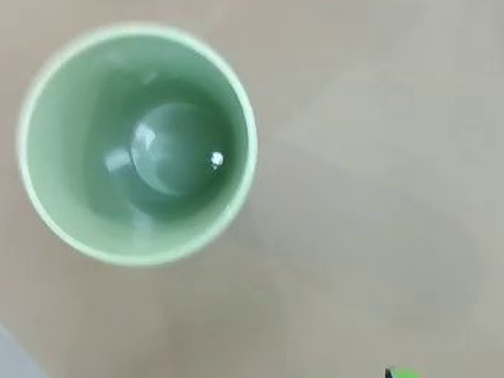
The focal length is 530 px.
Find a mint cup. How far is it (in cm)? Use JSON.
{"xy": [138, 145], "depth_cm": 33.8}
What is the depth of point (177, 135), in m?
0.338
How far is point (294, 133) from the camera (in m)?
0.342
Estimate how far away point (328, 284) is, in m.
0.356
